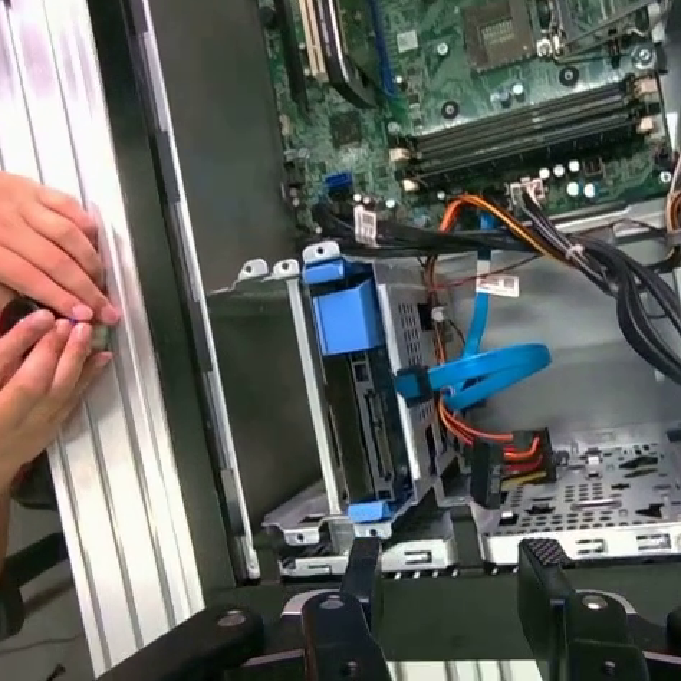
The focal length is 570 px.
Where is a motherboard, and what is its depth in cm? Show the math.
Location: (421, 98)
Endpoints: (279, 108), (661, 108)
Size in pixels = 661 − 279 = 382 px
True size ≈ 24.9 cm
Depth = focal length × true size ÷ size in pixels = 570 × 24.9 ÷ 382 = 37.2 cm
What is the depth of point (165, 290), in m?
0.250
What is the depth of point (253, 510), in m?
0.270
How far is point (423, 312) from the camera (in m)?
0.311
